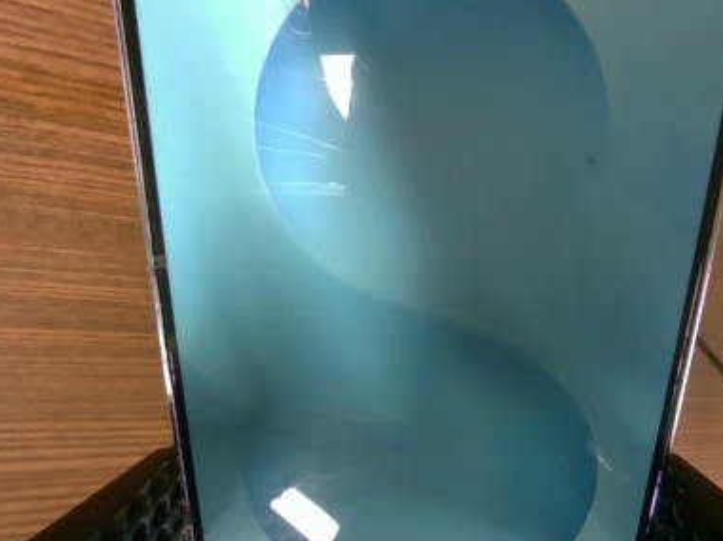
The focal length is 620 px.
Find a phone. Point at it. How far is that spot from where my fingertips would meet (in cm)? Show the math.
Where the fingertips would meet: at (413, 485), depth ≈ 9.5 cm
Phone: at (431, 95), depth ≈ 6.9 cm
Ahead = object depth - fingertip depth = 6.9 - 9.5 = -2.6 cm
Right of the fingertips ≈ 0.2 cm
Down from the fingertips ≈ -5.3 cm
Straight-line distance = √(ahead² + right² + down²) = √((-2.6)² + 0.2² + (-5.3)²) = 5.9 cm
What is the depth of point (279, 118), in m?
0.070
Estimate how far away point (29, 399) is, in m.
0.219
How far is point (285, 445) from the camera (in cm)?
8.7
